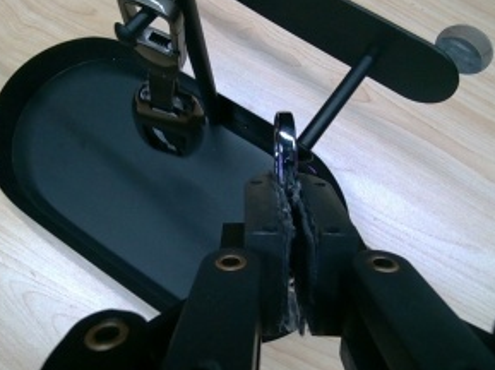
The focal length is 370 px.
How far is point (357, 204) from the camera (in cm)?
29.4
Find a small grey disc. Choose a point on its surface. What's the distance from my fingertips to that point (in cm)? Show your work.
Where the fingertips would meet: at (284, 213), depth: about 11.2 cm
Small grey disc: at (465, 47), depth: about 32.4 cm
Forward = object depth - fingertip depth = 32.4 - 11.2 = 21.2 cm
Right of the fingertips: about 17.6 cm
Down from the fingertips: about -13.3 cm
Distance = sqrt(forward^2 + right^2 + down^2) = sqrt(21.2^2 + 17.6^2 + (-13.3)^2) = 30.6 cm
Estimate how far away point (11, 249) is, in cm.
29.0
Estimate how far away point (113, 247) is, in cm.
28.7
